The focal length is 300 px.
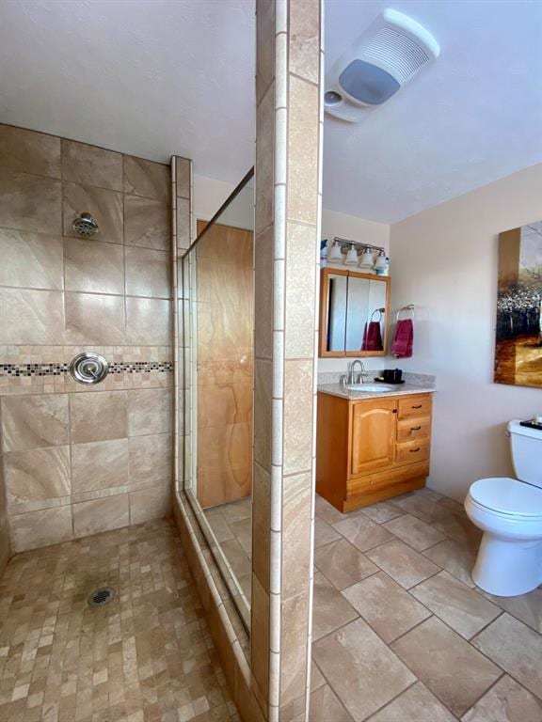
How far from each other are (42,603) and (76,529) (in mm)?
465

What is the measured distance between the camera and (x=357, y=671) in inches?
45.7

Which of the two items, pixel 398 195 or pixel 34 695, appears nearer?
pixel 34 695

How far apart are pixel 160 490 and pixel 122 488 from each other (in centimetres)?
24

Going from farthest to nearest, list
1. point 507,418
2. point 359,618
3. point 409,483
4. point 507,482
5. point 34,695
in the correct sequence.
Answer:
point 409,483 > point 507,418 > point 507,482 > point 359,618 > point 34,695

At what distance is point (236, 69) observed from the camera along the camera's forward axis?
123 centimetres

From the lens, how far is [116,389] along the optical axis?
1913 millimetres

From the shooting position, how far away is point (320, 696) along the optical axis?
1.09 m

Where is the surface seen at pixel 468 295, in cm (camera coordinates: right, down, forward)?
(148, -49, 225)

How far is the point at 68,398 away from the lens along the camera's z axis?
5.89 ft

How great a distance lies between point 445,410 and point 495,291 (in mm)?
958

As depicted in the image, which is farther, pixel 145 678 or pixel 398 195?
pixel 398 195

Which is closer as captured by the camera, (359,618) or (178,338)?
(359,618)

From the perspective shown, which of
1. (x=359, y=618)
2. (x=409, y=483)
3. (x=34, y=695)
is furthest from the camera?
(x=409, y=483)

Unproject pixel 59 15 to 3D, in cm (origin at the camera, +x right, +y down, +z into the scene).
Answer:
(-74, -121, 105)

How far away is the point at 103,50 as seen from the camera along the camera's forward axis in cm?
117

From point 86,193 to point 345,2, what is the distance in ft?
5.13

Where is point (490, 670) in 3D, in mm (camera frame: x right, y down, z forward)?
(856, 1208, 1168)

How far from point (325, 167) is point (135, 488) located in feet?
8.06

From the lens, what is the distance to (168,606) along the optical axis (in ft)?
4.66

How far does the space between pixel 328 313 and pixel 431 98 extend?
56.1 inches

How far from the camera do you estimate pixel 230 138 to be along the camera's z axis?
5.48ft

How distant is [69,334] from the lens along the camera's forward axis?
1.77 metres
